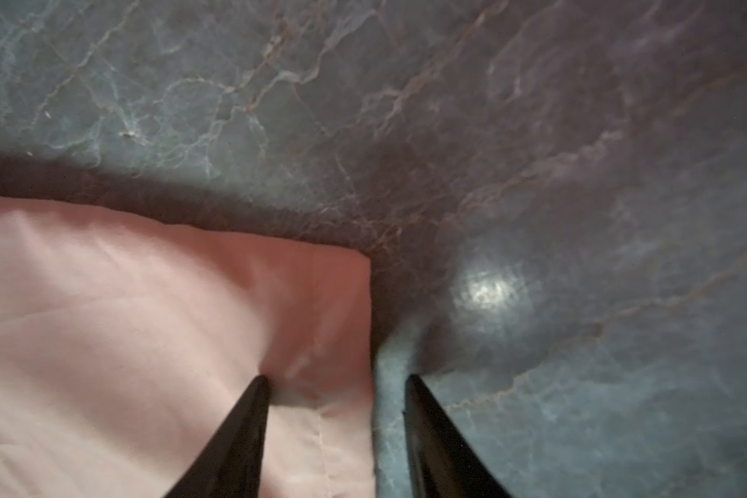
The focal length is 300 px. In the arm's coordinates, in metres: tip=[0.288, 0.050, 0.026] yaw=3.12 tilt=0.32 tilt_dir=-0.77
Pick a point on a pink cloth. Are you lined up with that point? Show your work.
Pink cloth: at (101, 325)
Where the gripper would land: (329, 392)
Gap right in the image ≈ -0.078 m
Gap up in the image ≈ 0.016 m
Image right, in the arm's axes = (cos(yaw), sin(yaw)) = (cos(3.12), sin(3.12)) = (-1.000, 0.022)
Image up, in the arm's axes = (-sin(yaw), cos(yaw)) = (-0.022, -1.000)
Move = gap right × image right + gap up × image up = -0.078 × (-1.000, 0.022) + 0.016 × (-0.022, -1.000) = (0.078, -0.018) m
Target = tip + move = (0.288, 0.050) + (0.078, -0.018) = (0.366, 0.032) m
Length of the move = √(0.078² + (-0.018)²) = 0.080 m
Lined up (within 0.02 m)? 0.080 ≥ 0.02, so no
